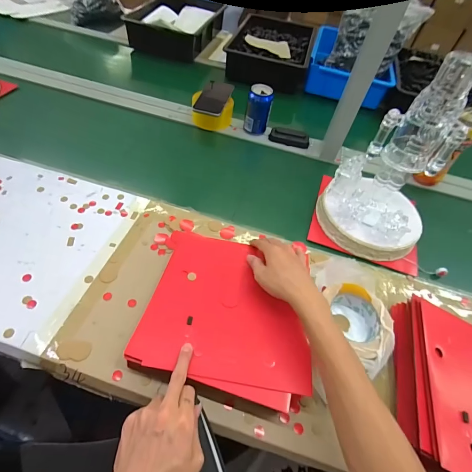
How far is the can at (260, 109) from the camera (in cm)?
78.6
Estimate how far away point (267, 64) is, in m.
1.027
